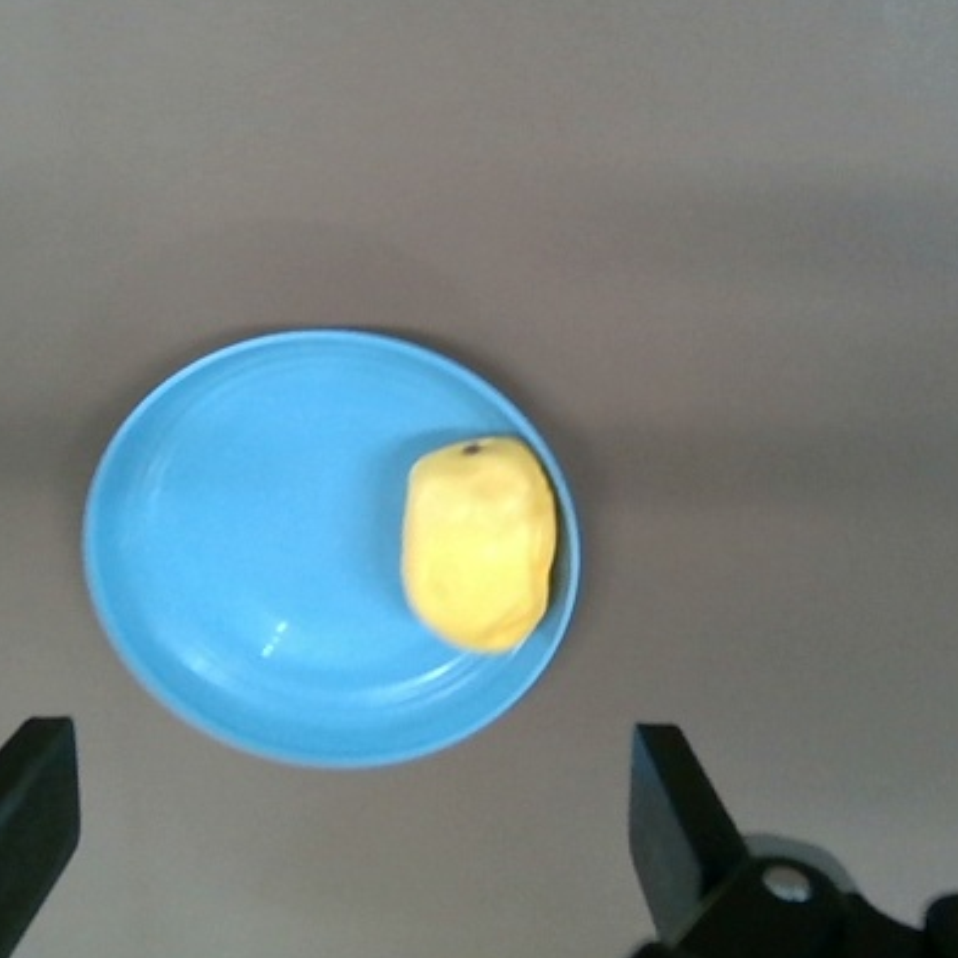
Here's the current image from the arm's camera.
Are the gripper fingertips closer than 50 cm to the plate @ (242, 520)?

Yes

